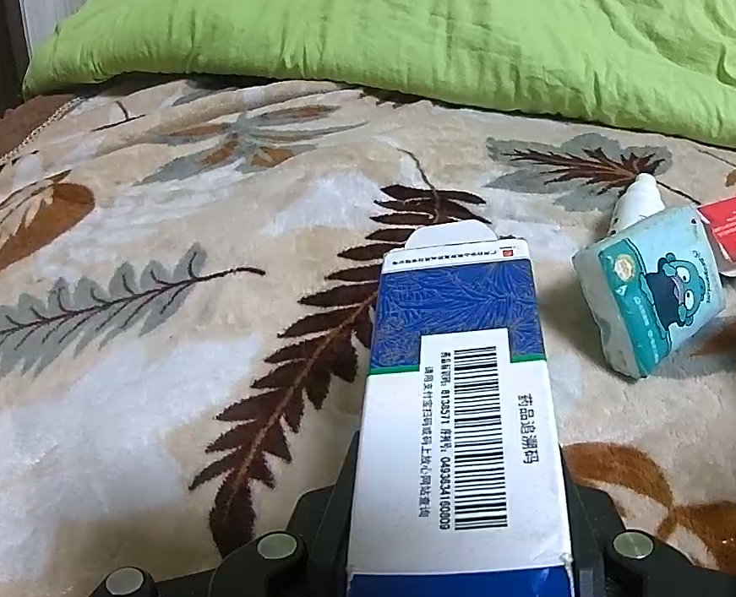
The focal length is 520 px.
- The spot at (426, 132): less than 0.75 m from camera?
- Yes
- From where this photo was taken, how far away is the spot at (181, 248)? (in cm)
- Approximately 25.5 cm.
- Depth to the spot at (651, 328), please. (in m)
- It's about 0.178 m away.
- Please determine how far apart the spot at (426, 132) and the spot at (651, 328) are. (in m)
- approx 0.239 m
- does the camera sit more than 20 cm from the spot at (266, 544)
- No
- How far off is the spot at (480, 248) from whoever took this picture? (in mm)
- About 114 mm.
